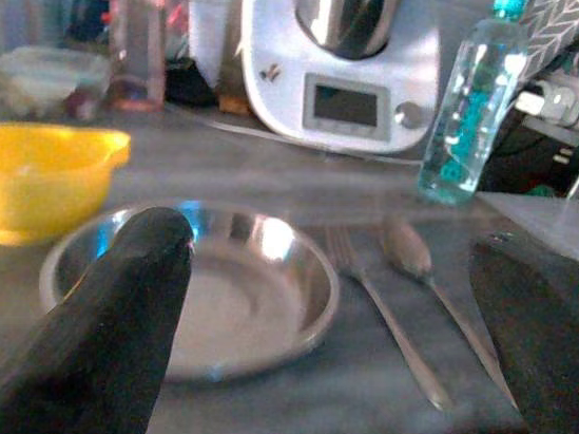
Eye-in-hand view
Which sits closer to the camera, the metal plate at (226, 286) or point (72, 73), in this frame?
metal plate at (226, 286)
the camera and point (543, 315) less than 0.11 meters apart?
Yep
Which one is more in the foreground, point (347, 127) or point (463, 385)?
point (463, 385)
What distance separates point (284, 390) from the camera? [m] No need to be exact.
0.22
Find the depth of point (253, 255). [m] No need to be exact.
0.30
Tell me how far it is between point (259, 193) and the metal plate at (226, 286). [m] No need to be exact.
0.15
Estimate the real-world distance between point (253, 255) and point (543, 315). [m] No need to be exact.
0.24
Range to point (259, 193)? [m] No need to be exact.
0.41
